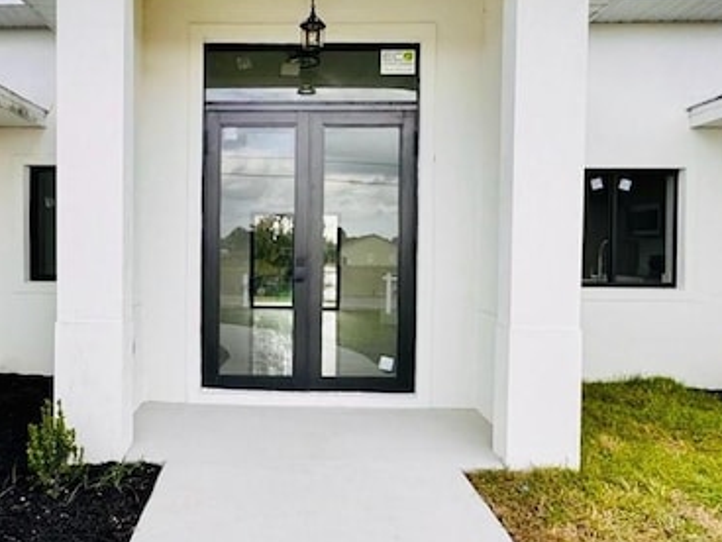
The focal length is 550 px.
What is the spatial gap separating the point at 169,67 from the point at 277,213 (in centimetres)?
159

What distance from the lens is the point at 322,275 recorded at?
4.98m

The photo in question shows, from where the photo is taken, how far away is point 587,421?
4.87 meters

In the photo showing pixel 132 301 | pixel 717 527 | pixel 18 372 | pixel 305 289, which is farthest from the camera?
pixel 18 372

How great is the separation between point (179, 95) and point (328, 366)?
2768mm

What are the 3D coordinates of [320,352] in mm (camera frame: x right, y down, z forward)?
(-385, 739, 5014)

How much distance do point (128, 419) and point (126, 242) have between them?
125 centimetres

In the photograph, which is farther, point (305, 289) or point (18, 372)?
point (18, 372)

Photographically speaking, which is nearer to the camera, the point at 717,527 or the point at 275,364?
the point at 717,527

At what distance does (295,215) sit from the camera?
194 inches

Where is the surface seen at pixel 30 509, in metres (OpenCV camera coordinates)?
(-1.84, 1.32, 2.99)

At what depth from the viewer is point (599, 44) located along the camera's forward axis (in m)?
6.11

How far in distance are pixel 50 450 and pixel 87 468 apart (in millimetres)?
277

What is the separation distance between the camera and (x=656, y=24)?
20.0 ft

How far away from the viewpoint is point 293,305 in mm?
4975

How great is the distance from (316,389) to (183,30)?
342 cm

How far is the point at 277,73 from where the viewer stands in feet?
16.0

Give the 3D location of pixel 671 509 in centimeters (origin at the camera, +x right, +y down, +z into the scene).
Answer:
(181, 139, 332)

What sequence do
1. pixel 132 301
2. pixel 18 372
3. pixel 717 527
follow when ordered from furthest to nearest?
pixel 18 372, pixel 132 301, pixel 717 527

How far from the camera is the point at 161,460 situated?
145 inches

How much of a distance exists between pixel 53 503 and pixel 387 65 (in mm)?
4126

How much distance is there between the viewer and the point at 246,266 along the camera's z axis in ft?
16.3
